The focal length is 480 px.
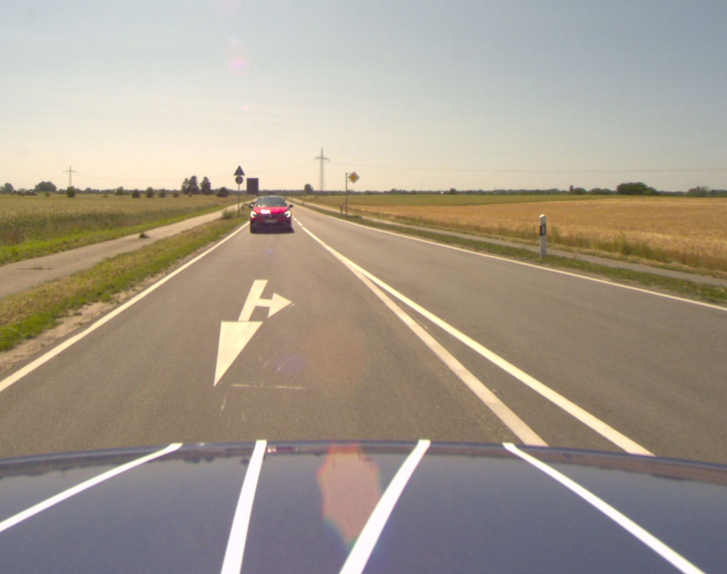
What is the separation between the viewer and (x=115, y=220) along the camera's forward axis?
24561 mm

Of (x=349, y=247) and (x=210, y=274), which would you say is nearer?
(x=210, y=274)

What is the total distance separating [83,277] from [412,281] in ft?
23.1

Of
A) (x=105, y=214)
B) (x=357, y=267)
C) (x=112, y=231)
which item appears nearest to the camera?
(x=357, y=267)

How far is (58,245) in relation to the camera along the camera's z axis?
47.4 feet

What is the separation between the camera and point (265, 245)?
15686mm

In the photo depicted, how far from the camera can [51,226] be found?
1689 centimetres

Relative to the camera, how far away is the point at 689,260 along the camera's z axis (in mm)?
17598

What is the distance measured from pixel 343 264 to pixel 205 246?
6.39 metres

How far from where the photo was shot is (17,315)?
631cm

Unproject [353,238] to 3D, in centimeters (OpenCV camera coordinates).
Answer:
(-48, -180, 1809)

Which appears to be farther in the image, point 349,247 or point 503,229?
point 503,229

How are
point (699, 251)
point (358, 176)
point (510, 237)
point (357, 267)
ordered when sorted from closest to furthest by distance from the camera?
point (357, 267)
point (699, 251)
point (510, 237)
point (358, 176)

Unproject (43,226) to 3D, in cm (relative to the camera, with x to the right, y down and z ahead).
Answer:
(-1214, -211, 1616)

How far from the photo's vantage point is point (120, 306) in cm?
727

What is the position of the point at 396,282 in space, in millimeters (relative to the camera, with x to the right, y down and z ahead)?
(516, -125, 9373)

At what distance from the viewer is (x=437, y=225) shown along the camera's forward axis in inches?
1459

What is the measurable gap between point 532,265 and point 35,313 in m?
10.0

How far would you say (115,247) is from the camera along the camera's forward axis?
16.4 metres

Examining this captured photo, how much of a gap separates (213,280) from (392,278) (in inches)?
140

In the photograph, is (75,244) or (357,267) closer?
(357,267)

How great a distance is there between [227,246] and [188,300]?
8273 mm

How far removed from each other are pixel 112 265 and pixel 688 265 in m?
17.3
